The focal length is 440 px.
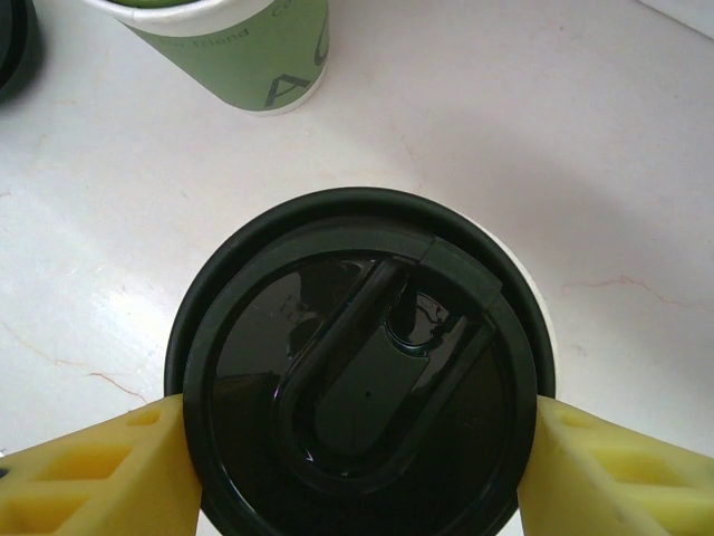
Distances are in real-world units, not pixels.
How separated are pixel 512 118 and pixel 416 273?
6.41 inches

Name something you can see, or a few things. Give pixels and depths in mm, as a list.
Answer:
- takeout coffee (363, 381): 84 mm

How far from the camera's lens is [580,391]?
8.18 inches

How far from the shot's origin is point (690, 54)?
0.208 m

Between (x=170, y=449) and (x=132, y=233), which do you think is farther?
(x=132, y=233)

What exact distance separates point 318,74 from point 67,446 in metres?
0.182

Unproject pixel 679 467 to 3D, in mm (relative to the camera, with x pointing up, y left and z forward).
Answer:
(-31, -50, 67)

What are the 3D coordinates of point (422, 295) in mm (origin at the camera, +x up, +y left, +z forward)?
(-5, -13, 86)

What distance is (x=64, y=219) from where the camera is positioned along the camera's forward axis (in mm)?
227

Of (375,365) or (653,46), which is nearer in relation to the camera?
(375,365)

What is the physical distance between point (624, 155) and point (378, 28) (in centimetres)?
13.5

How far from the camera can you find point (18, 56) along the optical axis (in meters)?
0.210

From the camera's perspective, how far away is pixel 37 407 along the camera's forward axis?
0.741 feet

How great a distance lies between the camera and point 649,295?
0.678 feet

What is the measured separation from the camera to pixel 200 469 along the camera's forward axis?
3.32 inches

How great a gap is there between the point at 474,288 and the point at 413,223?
22 mm

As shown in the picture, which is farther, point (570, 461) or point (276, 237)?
point (276, 237)

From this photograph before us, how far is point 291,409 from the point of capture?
0.274 ft
